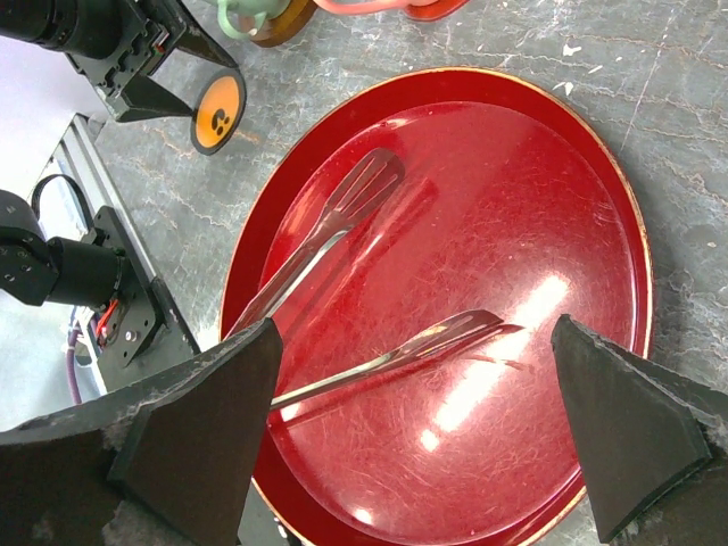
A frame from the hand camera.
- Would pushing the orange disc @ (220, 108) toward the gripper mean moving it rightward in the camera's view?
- Yes.
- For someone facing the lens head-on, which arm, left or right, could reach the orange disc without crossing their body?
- Right.
